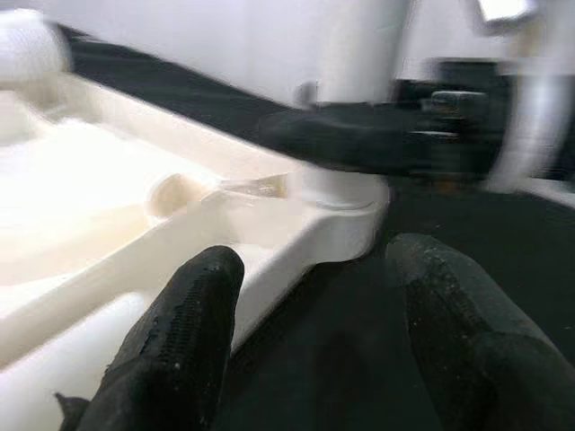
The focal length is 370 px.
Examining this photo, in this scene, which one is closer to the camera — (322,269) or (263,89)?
(322,269)

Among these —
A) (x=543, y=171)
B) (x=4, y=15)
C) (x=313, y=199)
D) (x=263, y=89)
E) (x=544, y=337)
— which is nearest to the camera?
(x=544, y=337)

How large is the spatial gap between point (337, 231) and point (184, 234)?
0.082 m

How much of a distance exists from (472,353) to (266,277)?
0.120 m

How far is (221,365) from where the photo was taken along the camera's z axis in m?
0.076

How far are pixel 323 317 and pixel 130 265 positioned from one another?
0.099 metres

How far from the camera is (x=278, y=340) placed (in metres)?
0.180

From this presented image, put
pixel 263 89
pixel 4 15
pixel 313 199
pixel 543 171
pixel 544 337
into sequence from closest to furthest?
pixel 544 337 < pixel 543 171 < pixel 313 199 < pixel 4 15 < pixel 263 89

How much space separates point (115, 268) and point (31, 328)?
0.035 meters

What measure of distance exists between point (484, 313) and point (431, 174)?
3.54 inches

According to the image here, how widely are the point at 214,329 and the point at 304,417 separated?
0.102m

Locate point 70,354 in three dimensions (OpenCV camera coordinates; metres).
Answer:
(-0.073, 0.045, 0.120)

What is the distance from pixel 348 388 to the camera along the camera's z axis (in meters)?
0.165

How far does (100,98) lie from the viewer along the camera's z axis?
0.318 m

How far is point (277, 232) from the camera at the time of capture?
0.673 ft

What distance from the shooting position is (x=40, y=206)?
0.220 m

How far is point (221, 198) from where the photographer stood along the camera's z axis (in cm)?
20.3

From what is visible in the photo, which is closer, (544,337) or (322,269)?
(544,337)

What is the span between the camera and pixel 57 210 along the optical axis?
216 mm

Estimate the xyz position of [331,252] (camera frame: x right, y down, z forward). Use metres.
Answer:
(0.023, 0.020, 0.214)

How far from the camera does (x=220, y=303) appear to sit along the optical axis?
0.078 meters

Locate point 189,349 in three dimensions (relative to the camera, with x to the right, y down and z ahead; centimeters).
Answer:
(-1.8, 2.3, 6.3)

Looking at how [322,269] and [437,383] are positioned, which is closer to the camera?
[437,383]
